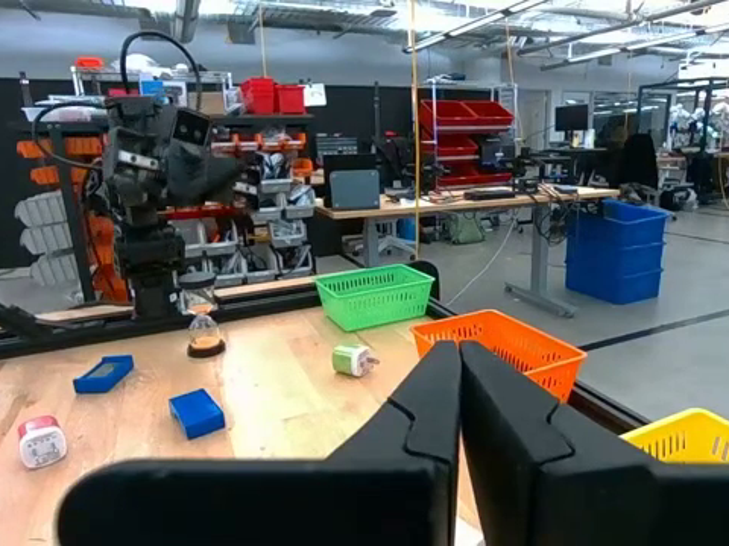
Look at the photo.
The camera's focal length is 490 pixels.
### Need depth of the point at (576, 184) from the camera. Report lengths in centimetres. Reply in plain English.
Along the camera's viewing axis, the point at (576, 184) is 324.1 centimetres out.

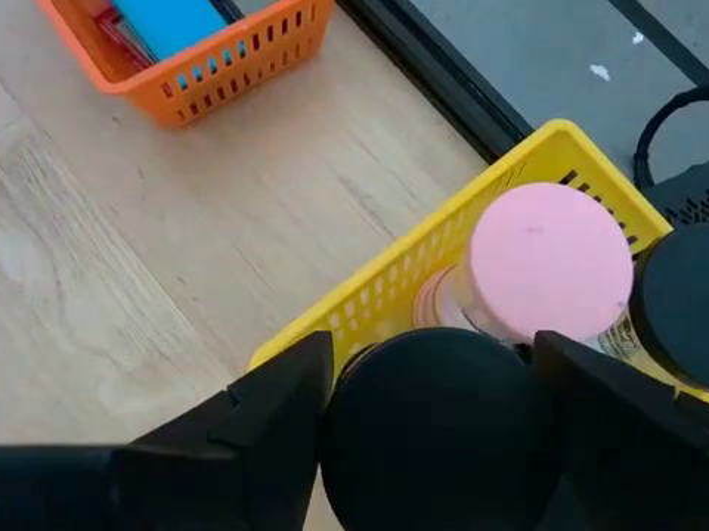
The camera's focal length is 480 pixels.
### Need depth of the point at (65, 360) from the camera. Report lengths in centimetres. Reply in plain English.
Along the camera's viewing axis, the point at (65, 360) is 21.1 centimetres out.

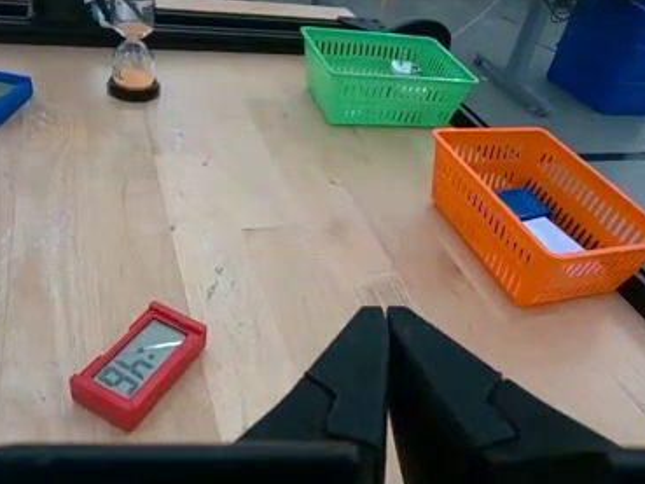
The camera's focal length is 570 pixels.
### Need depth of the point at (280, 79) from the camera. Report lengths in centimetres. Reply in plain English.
Along the camera's viewing axis, the point at (280, 79) is 59.6 centimetres out.

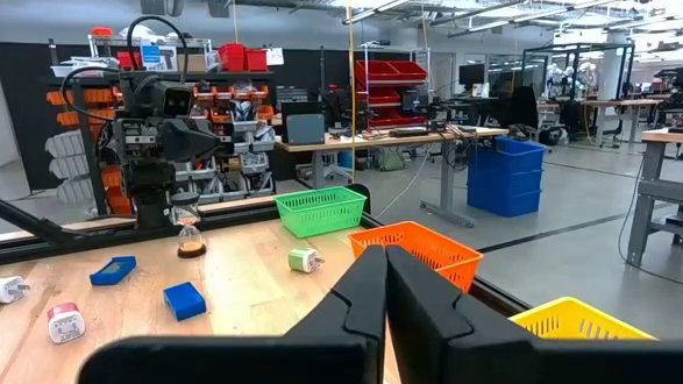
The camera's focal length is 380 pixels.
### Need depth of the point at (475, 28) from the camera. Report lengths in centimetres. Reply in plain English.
Along the camera's viewing axis, the point at (475, 28) is 459.2 centimetres out.

